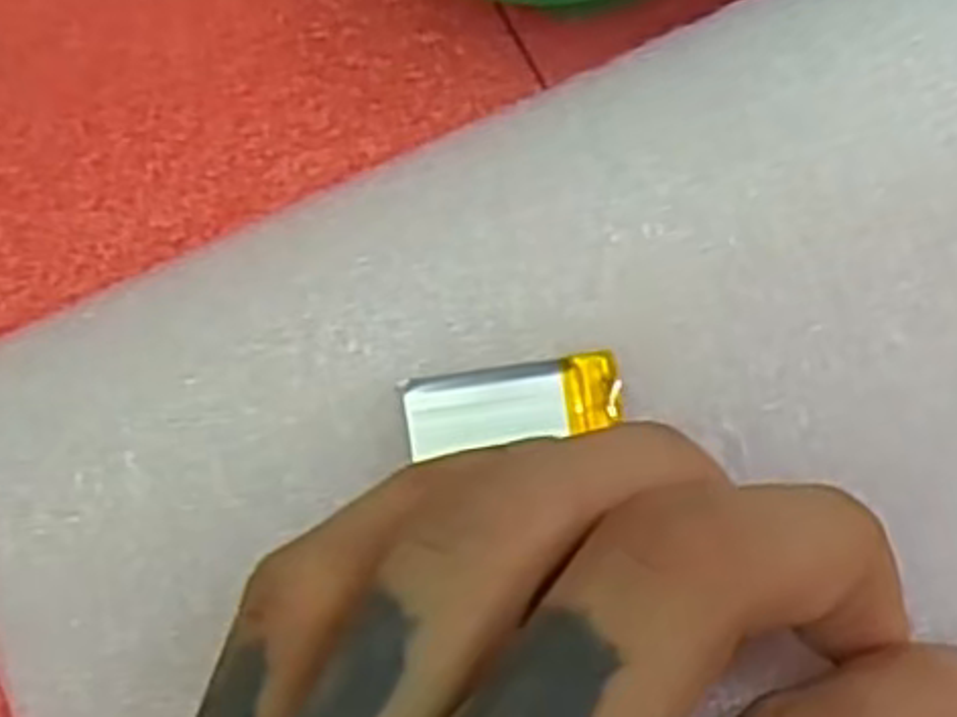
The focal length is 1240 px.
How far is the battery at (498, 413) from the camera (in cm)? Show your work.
Opposite edges: (405, 422), (621, 386)
True size ≈ 3.2 cm
Apparent size = sqrt((621 - 405)^2 + (422 - 386)^2) = 219 px
Depth = focal length * true size / apparent size = 1240 * 3.2 / 219 = 18.1 cm
